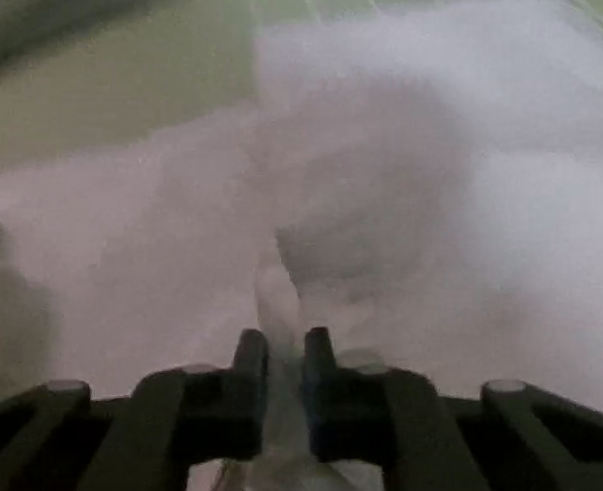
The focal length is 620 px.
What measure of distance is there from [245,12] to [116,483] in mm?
434

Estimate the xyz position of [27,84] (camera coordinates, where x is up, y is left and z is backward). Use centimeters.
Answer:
(13.8, 24.1, -49.4)

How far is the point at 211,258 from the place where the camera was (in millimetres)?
286

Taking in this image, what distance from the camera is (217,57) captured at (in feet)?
1.37

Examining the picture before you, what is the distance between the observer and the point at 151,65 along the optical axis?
1.443 feet

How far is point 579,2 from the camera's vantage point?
33.4 cm

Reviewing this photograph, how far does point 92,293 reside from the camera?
29.0 cm

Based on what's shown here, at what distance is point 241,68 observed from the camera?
0.40m

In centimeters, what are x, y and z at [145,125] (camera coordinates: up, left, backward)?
(7.6, 10.1, -38.5)

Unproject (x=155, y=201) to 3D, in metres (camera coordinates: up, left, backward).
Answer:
(0.023, 0.078, -0.326)

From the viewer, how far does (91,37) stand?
510 mm

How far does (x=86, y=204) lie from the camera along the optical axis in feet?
1.10

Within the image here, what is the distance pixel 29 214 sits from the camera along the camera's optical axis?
0.34 metres
